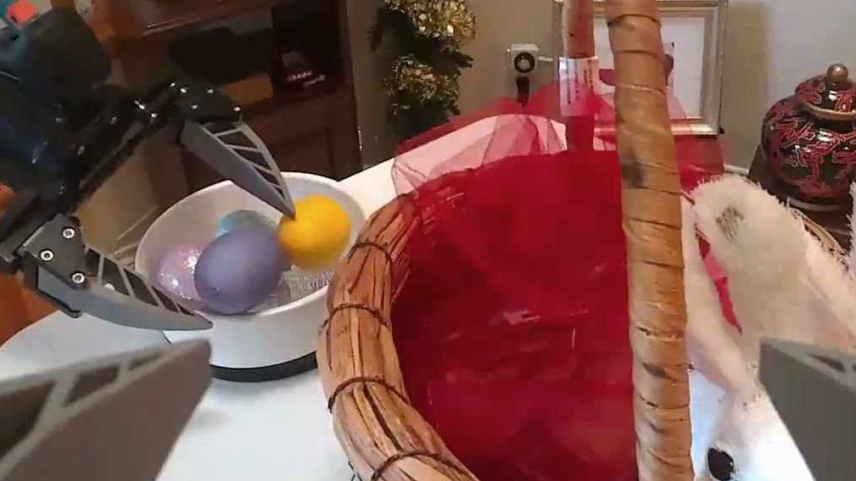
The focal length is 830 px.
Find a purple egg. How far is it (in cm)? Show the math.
Location: (240, 268)
Edge pixels: (198, 293), (280, 248)
Size in pixels = √((280 − 198)² + (293 − 248)²) = 94 px
Real size ≈ 4.6 cm
Depth = focal length × real size ÷ size in pixels = 830 × 4.6 ÷ 94 = 40.6 cm
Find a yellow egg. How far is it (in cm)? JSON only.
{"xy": [316, 238], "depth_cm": 45.5}
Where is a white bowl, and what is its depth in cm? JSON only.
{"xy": [263, 343], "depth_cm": 42.7}
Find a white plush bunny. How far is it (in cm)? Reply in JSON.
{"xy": [752, 478], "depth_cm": 20.7}
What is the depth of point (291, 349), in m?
0.436
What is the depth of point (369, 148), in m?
1.513
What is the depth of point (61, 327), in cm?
48.2
